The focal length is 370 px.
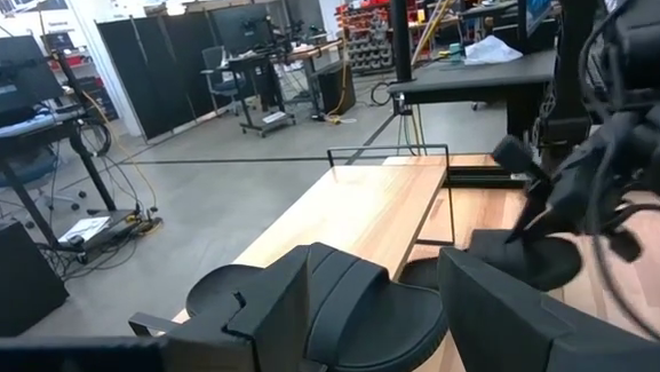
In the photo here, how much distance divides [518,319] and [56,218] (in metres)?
4.445

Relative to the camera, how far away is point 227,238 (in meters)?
2.714

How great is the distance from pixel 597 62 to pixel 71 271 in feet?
10.963

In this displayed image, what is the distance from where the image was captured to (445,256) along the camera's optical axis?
3.86 inches

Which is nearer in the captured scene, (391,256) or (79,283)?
(391,256)

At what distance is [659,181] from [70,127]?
3.213 m

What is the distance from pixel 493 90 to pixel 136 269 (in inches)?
100.17

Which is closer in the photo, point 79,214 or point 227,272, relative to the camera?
point 227,272

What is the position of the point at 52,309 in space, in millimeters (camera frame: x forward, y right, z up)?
(2288, -1707, -760)

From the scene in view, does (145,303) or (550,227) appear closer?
(550,227)

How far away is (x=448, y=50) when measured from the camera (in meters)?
1.416

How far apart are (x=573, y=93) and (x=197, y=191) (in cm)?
348.6

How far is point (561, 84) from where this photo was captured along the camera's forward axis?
61.2cm

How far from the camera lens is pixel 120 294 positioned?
92.70 inches

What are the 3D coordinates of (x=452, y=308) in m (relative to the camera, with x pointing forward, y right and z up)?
(0.092, 0.031, -0.031)

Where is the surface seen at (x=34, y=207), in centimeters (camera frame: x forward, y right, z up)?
(280.4, -219.9, -16.3)

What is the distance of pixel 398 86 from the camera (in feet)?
4.131

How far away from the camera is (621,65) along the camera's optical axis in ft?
1.066

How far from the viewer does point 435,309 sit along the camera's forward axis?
270 millimetres

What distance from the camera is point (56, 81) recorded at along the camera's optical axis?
258.4 cm

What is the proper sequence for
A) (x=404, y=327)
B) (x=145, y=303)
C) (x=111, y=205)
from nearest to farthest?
(x=404, y=327) → (x=145, y=303) → (x=111, y=205)

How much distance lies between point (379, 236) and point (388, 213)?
48mm

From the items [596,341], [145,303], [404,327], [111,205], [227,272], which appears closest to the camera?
[596,341]
